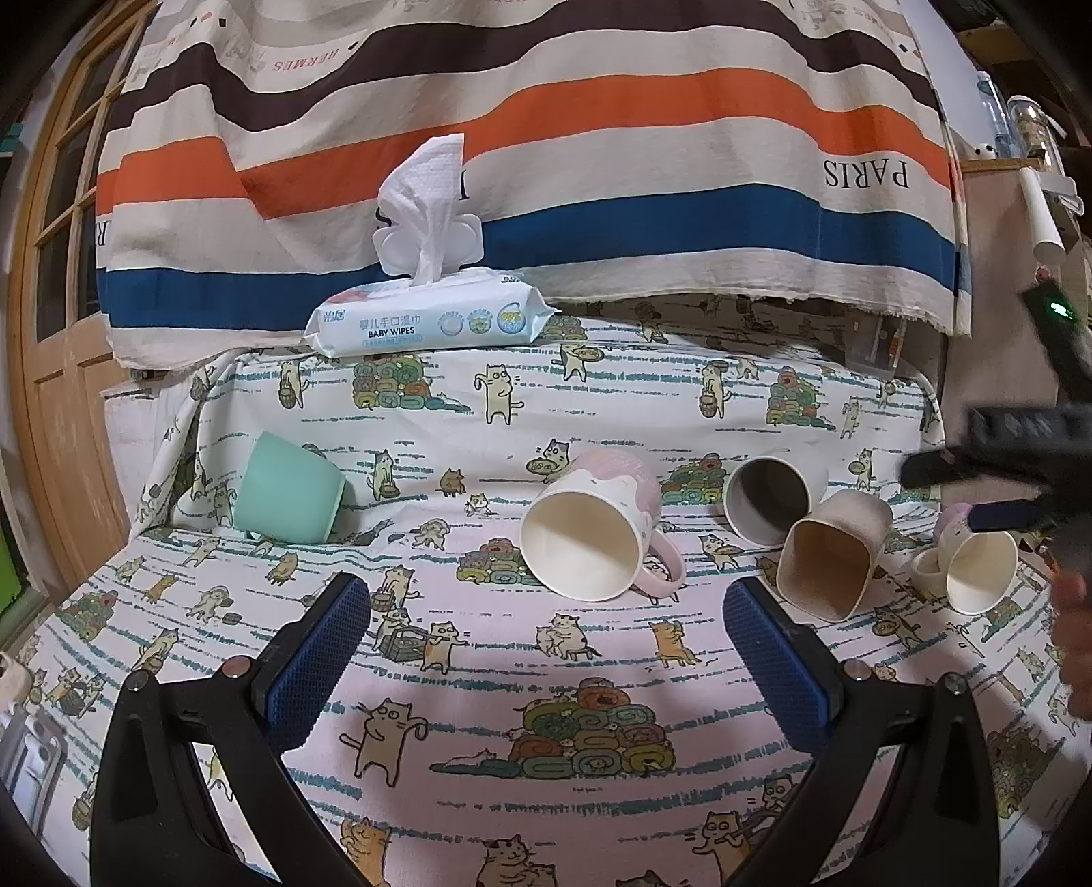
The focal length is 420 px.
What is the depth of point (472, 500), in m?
0.377
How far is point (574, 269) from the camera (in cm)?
40.3
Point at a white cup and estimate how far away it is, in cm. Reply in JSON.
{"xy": [775, 488], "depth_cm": 37.2}
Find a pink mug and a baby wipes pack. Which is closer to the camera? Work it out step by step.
Pink mug: at (589, 531), depth ≈ 27.7 cm
Baby wipes pack: at (476, 306), depth ≈ 32.6 cm
Compare the depths: 27.7 < 32.6
Closer: pink mug
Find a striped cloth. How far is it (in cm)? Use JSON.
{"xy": [756, 149], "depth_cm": 27.5}
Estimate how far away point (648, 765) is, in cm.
14.8
